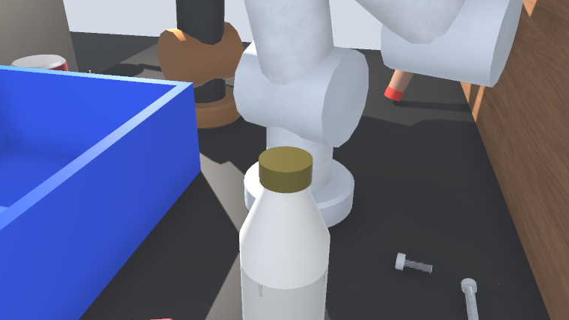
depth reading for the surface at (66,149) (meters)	0.597
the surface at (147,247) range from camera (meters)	0.439
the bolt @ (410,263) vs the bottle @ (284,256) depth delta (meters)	0.168
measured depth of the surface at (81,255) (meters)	0.353
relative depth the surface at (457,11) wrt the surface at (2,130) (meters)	-0.213
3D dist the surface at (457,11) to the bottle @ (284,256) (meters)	0.277
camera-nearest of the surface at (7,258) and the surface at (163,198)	surface at (7,258)
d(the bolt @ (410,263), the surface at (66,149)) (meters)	0.469
